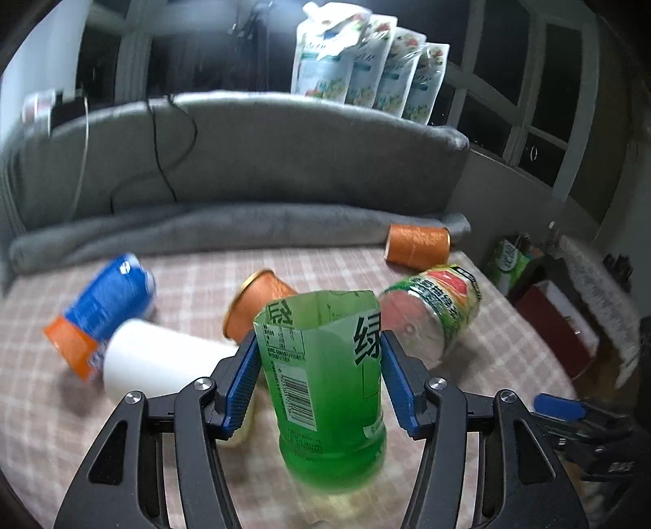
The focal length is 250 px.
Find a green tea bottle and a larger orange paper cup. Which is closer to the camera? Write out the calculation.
Green tea bottle: pixel (317, 340), depth ≈ 8.8 cm
Larger orange paper cup: pixel (263, 287), depth ≈ 18.5 cm
Depths: 8.8 < 18.5
Closer to the camera: green tea bottle
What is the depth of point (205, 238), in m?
0.29
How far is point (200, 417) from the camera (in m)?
0.06
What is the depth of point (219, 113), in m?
0.24
